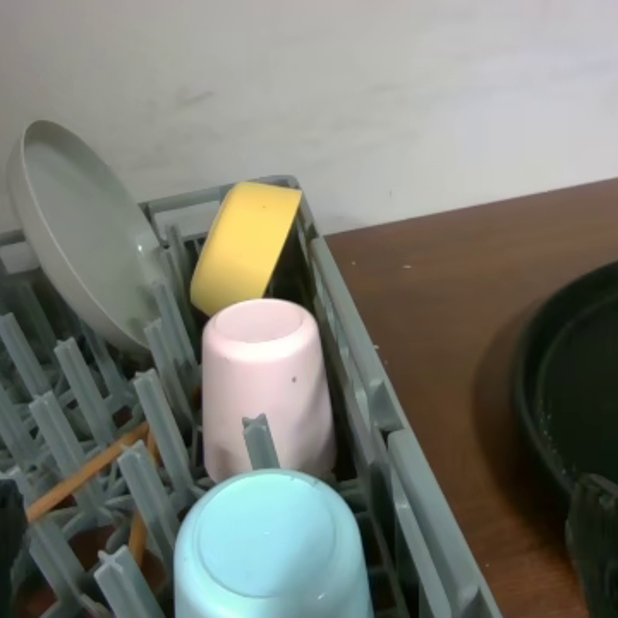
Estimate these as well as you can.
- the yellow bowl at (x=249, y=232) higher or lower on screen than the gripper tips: higher
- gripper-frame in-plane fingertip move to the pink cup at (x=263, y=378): 17 mm left / 69 mm down
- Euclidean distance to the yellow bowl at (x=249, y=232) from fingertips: 280 mm
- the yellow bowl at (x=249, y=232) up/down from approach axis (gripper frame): 42 mm down
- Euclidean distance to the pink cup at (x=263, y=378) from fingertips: 163 mm
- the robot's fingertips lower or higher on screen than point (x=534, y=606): higher
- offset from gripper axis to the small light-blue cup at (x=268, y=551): 9 mm left / 63 mm down
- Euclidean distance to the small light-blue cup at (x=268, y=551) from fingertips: 77 mm
